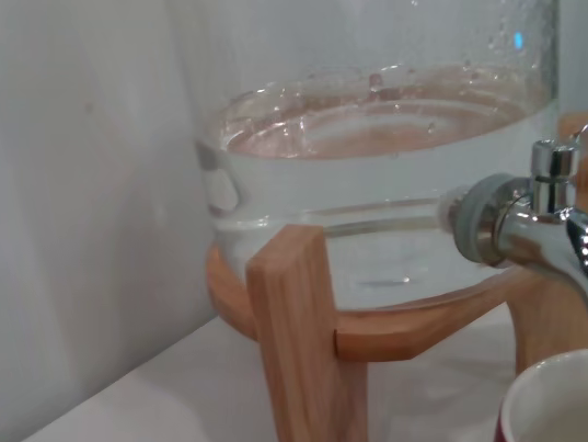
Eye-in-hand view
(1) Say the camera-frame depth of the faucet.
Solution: Measured from the camera, the faucet is 0.209m away.
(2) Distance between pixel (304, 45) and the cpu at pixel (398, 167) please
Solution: I can't tell, because I don't see any cpu.
